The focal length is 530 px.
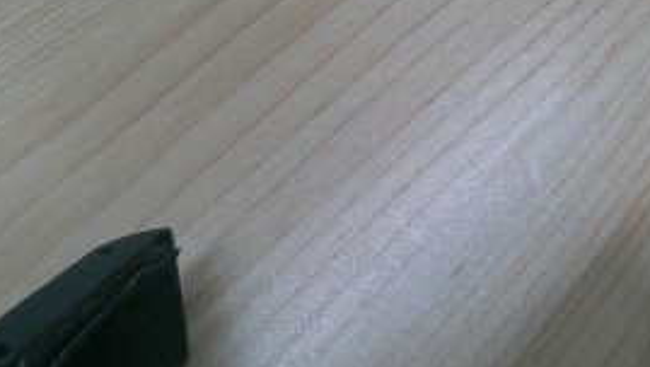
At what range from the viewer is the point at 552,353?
9.0cm

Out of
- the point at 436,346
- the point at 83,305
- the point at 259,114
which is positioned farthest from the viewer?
the point at 259,114

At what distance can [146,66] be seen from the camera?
4.93 inches

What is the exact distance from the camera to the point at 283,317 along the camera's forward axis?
0.099 m

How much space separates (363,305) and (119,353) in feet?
0.144

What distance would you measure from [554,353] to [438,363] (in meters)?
0.021

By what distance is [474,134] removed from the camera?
0.359ft

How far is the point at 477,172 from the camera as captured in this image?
0.106m

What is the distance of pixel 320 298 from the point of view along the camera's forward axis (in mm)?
100

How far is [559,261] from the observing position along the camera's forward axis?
0.096 metres

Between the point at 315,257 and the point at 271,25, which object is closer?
the point at 315,257

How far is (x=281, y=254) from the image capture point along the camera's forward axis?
0.104m

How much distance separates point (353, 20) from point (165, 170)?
0.054m

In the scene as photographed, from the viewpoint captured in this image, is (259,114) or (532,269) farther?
(259,114)

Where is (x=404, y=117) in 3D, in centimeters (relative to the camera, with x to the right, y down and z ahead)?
(1.7, -1.4, 11.3)

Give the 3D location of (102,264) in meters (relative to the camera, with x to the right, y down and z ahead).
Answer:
(-0.030, 0.011, 0.075)

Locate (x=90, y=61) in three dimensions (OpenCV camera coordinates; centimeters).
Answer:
(-5.3, -2.7, 12.7)

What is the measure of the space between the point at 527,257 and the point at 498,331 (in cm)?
1.6

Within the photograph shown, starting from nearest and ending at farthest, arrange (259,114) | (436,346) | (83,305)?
1. (83,305)
2. (436,346)
3. (259,114)

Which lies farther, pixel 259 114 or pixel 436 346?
pixel 259 114

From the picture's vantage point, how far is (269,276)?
0.336 feet

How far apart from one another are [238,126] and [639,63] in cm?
9.0

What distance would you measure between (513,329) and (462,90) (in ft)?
0.171
